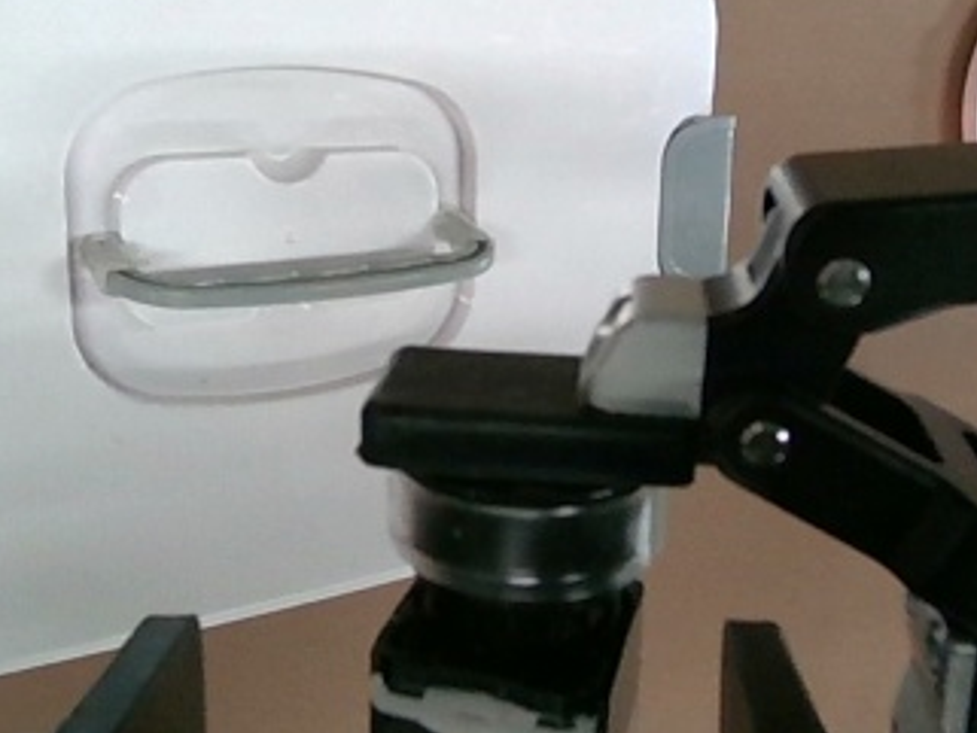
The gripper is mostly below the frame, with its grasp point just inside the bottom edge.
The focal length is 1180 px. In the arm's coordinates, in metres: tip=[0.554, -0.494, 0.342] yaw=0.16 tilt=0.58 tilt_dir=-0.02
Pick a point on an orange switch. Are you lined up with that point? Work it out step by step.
Orange switch: pixel (494, 722)
Going straight down, the gripper lands at: (459, 707)
Gap right in the image: about -0.012 m (as if seen from straight overhead; perspective puts the point's pixel right of the landing spot)
Gap up in the image: about 0.018 m
Image right, in the arm's axes = (cos(yaw), sin(yaw)) = (cos(0.16), sin(0.16)) = (0.987, 0.159)
Image up, in the arm's axes = (-sin(yaw), cos(yaw)) = (-0.159, 0.987)
Move = gap right * image right + gap up * image up = -0.012 * (0.987, 0.159) + 0.018 * (-0.159, 0.987) = (-0.015, 0.016) m
New position = tip + move = (0.554, -0.494) + (-0.015, 0.016) = (0.539, -0.478) m
Distance to move = sqrt((-0.015)^2 + 0.016^2) = 0.022 m
Lined up (within 0.02 m)? 0.022 >= 0.02, so no
